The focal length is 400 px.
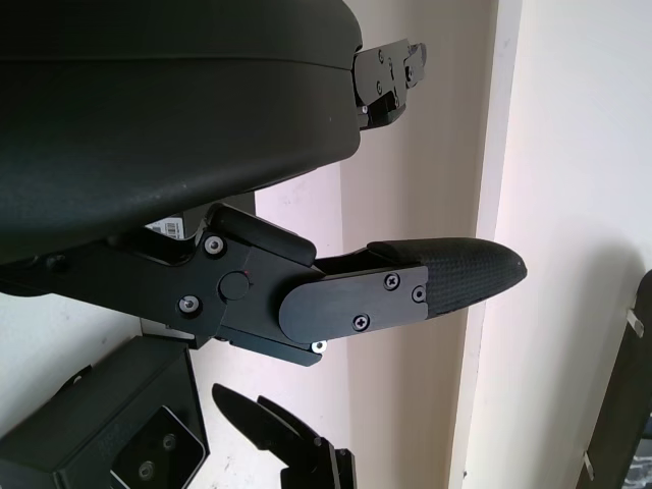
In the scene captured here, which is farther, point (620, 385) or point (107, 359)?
point (620, 385)

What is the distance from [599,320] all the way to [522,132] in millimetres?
112

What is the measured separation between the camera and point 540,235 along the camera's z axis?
0.694ft

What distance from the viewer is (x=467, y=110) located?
20.5 cm

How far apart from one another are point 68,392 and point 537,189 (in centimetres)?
21.2

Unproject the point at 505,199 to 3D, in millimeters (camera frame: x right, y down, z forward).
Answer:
(95, -22, 210)

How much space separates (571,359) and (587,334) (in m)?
0.018

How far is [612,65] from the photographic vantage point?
180mm

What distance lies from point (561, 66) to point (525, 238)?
0.280ft

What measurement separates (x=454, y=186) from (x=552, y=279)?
0.073 m

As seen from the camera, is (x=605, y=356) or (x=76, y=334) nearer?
(x=76, y=334)

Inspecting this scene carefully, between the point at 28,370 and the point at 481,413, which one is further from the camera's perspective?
the point at 481,413

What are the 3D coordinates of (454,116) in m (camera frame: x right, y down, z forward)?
(0.067, -0.065, 0.208)

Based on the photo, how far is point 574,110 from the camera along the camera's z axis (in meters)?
0.189

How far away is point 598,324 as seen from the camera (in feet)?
0.717

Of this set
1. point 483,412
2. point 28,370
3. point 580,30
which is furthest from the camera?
point 483,412

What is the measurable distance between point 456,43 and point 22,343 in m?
0.208

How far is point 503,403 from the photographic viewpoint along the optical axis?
0.252 metres

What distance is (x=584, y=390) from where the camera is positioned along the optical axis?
23.4 centimetres

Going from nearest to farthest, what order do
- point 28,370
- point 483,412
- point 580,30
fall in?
point 28,370, point 580,30, point 483,412

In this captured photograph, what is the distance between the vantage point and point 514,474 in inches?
10.56

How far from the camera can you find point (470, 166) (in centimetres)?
21.3

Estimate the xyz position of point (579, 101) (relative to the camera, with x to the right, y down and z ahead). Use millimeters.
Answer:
(120, -66, 187)
